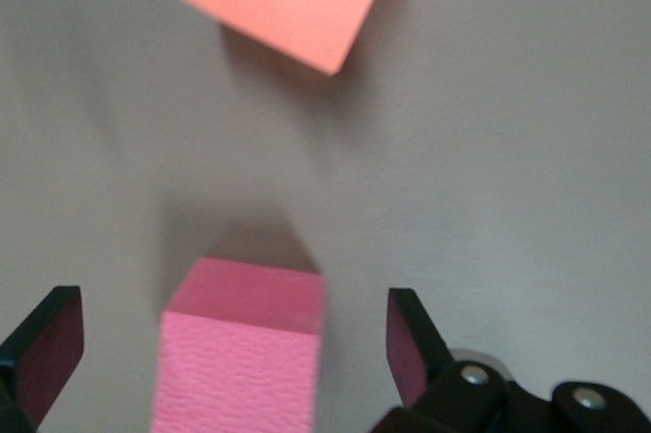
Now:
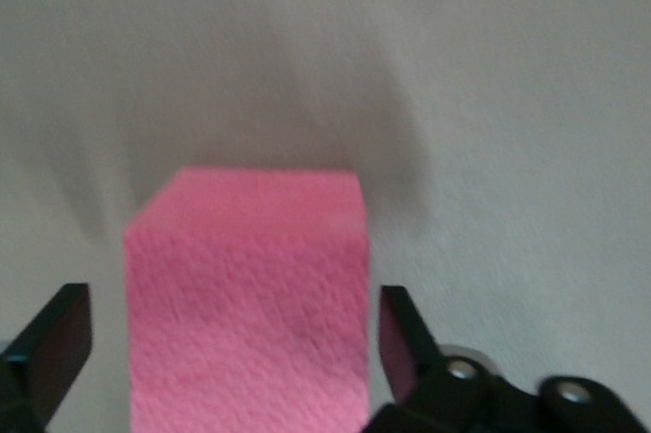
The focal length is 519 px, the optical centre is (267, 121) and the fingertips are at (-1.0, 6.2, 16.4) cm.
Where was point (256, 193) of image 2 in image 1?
[251, 288]
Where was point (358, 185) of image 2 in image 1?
[320, 287]
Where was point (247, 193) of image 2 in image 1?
[244, 287]
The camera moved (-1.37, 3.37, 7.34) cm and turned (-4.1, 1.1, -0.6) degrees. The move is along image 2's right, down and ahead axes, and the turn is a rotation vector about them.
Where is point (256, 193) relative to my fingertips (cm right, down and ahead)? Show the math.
Same point in image 1: (251, 288)
Lens distortion: small
With the camera's turn undone = (251, 288) rotated by (4.1, -1.1, 0.6) degrees = (240, 248)
Disparity in y = 248 − 193 = 55 px
Pixels from centre = 248 − 121 = 127 px
Depth = (focal length × move down − pixels from centre × move ahead) / disparity = (519 × 3.37 − 127 × 7.34) / 55 = (1749.03 − 932.18) / 55 = 816.85 / 55 = 14.9 cm
Right of the camera = (x − centre x) × depth / focal length = (256 − 267) × 14.9 / 519 = -0.3 cm
Down from the camera = (y − centre y) × depth / focal length = (193 − 121) × 14.9 / 519 = 2.1 cm
Offset = (right, down, depth) − fingertips = (-0.3, 2.1, 14.9) − (-1.0, 6.2, 16.4) = (0.7, -4.1, -1.5) cm
Is that point where the fingertips would close? no
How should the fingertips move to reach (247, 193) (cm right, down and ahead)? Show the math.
Same point in image 1: (244, 287)
Lens distortion: small
With the camera's turn undone = (244, 287) rotated by (4.1, -1.1, 0.6) degrees = (233, 247)
Disparity in y = 247 − 193 = 54 px
Pixels from centre = 247 − 121 = 126 px
Depth = (focal length × move down − pixels from centre × move ahead) / disparity = (519 × 3.37 − 126 × 7.34) / 54 = (1749.03 − 924.84) / 54 = 824.19 / 54 = 15.3 cm
Right of the camera = (x − centre x) × depth / focal length = (247 − 267) × 15.3 / 519 = -0.6 cm
Down from the camera = (y − centre y) × depth / focal length = (193 − 121) × 15.3 / 519 = 2.1 cm
Offset = (right, down, depth) − fingertips = (-0.6, 2.1, 15.3) − (-1.0, 6.2, 16.4) = (0.4, -4.1, -1.1) cm
Is that point where the fingertips would close? no
